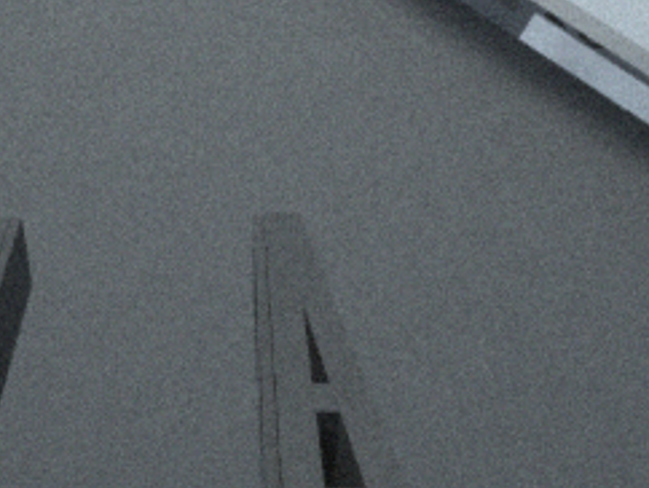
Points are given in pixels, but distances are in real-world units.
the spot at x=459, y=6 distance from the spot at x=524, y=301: 5.8 cm
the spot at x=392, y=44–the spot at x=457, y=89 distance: 1.5 cm
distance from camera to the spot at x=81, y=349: 16.7 cm
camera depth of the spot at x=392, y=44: 17.6 cm
